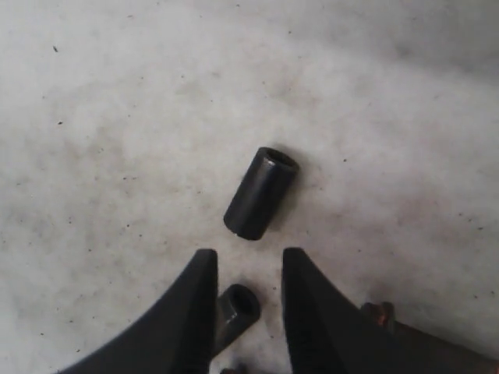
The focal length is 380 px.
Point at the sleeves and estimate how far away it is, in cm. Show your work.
Pixel: (262, 192)
Edge pixels: (238, 236), (282, 152)
Size in the image = sqrt((282 - 238)^2 + (236 - 152)^2) = 95 px
Actual size ≈ 3.7 cm
Distance = focal length * actual size / size in the image = 380 * 3.7 / 95 = 14.8 cm
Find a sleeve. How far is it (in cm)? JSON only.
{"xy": [236, 306], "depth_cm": 15.6}
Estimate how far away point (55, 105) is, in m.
0.183
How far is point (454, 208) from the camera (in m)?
0.137
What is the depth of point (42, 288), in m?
0.208
